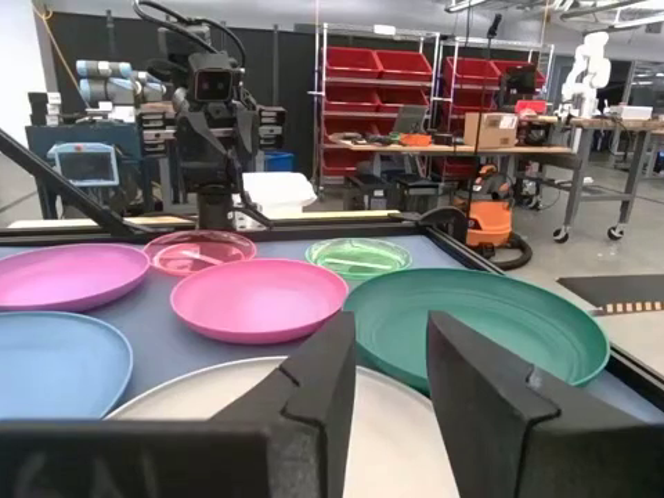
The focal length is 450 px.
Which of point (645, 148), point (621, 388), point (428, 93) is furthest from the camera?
point (428, 93)

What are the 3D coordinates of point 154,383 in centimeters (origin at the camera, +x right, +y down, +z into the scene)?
(-14.7, 11.2, 37.6)

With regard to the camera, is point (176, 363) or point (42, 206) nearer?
point (176, 363)

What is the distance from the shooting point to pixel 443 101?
3850mm

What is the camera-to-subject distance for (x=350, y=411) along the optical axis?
0.091m

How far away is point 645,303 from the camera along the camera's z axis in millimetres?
2360

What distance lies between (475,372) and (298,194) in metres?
2.485

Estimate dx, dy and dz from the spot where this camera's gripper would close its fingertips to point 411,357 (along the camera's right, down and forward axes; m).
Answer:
(0.063, 0.085, 0.321)

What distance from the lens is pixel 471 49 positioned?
4121 mm

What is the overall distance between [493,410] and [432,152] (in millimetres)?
3001

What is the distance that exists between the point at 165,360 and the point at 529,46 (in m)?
4.815

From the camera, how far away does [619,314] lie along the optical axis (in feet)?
7.465

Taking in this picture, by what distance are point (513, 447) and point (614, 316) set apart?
104.03 inches

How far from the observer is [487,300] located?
51.3cm

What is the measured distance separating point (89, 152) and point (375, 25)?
9.255 feet

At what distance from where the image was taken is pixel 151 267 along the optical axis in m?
0.617

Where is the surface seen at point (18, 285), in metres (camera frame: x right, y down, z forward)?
(-0.371, 0.044, 0.540)

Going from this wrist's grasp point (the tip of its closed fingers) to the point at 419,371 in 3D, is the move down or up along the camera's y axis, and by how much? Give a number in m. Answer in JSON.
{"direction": "down", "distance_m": 0.091}

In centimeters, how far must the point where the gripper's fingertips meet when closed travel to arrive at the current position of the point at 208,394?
28.2

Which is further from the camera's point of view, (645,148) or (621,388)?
(645,148)

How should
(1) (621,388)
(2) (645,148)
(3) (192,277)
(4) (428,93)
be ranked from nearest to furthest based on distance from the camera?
(1) (621,388) < (3) (192,277) < (2) (645,148) < (4) (428,93)

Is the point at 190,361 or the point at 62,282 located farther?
the point at 62,282

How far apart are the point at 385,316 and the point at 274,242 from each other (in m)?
0.298

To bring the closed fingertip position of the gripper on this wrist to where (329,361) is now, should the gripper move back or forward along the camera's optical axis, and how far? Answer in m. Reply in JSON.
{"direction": "back", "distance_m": 0.031}

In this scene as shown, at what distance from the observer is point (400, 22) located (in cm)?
418.4

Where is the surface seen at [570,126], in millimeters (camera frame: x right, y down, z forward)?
(1700, -871, 3140)

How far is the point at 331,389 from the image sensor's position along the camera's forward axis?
2.65 inches
